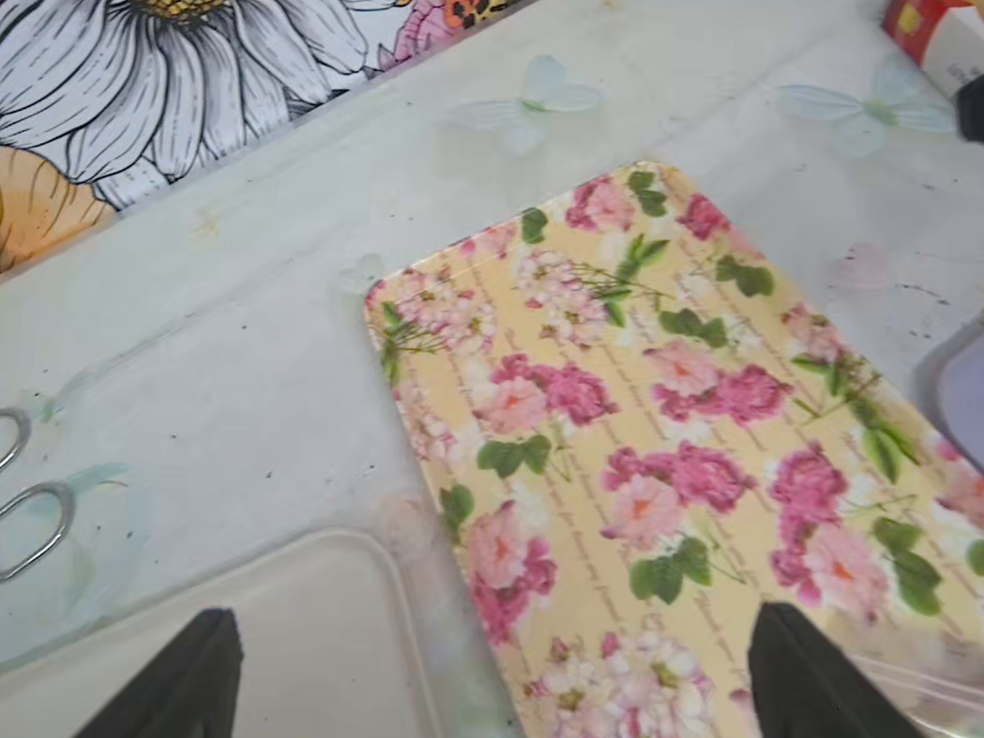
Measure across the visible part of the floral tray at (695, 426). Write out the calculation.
Physical size ≈ 21.8 cm
Edge pixels: (478, 620), (917, 413)
Apparent size = √((917 - 478)² + (620 - 413)²) = 485 px
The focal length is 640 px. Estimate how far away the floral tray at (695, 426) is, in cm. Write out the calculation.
Depth = focal length × physical size / apparent size = 640 × 21.8 / 485 = 28.8 cm
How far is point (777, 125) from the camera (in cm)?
44.7
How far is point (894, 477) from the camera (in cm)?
29.0
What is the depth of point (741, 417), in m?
0.314
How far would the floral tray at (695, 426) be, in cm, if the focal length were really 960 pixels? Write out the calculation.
Depth = focal length × physical size / apparent size = 960 × 21.8 / 485 = 43.2 cm
